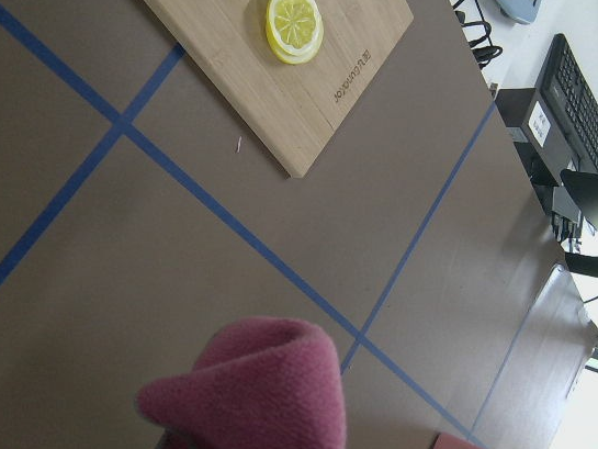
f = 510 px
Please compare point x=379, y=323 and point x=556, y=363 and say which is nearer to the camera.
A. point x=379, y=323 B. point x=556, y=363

A.

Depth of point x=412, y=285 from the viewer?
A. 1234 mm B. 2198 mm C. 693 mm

C.

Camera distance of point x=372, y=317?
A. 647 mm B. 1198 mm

A.

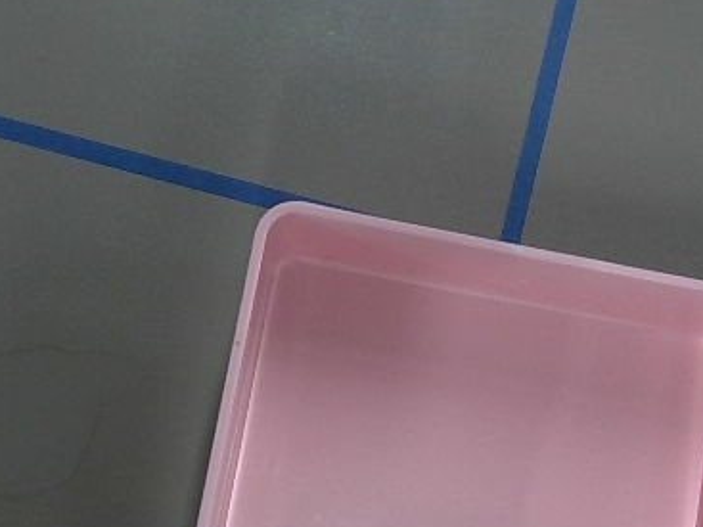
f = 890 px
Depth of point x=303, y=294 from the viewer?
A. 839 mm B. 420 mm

B.

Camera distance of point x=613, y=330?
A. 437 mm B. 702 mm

A.

